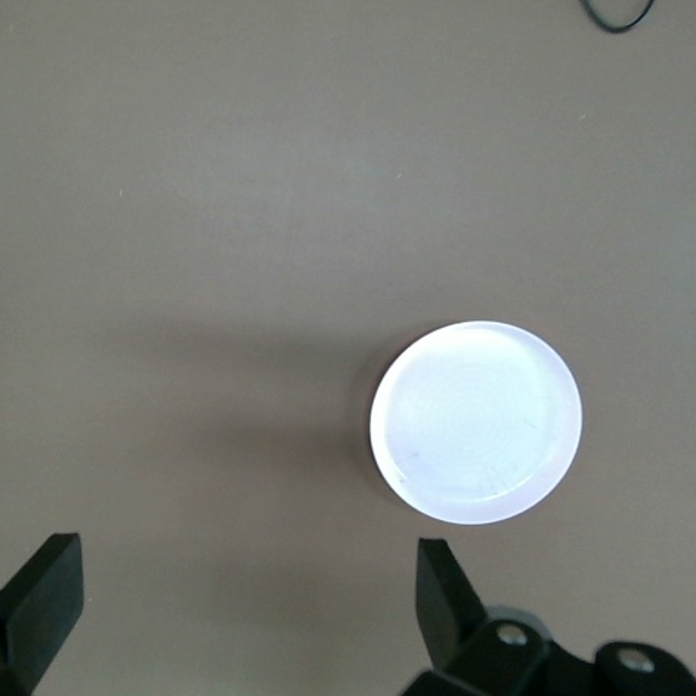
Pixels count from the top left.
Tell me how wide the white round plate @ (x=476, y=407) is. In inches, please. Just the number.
7.3
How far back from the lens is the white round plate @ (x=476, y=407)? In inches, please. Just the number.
20.0
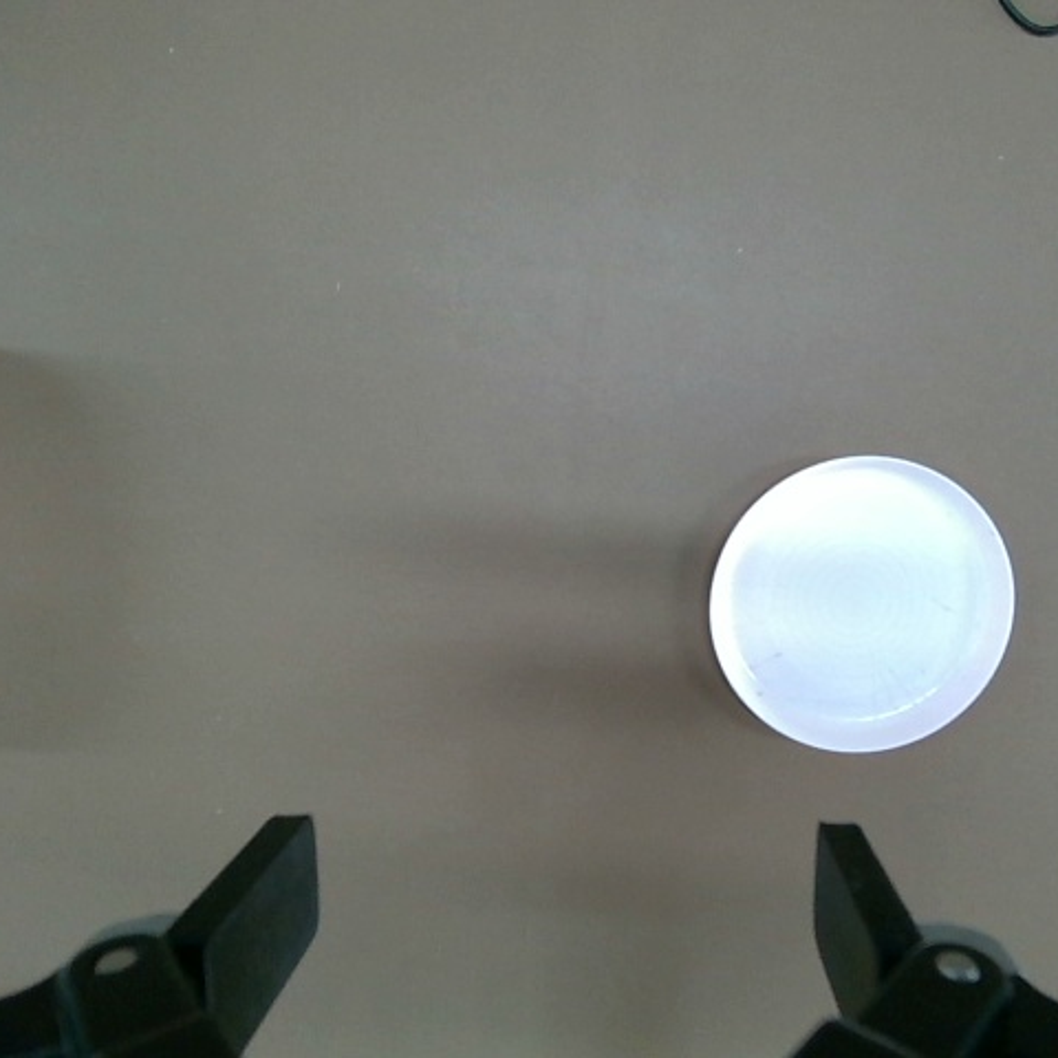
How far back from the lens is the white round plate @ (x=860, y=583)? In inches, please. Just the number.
20.7
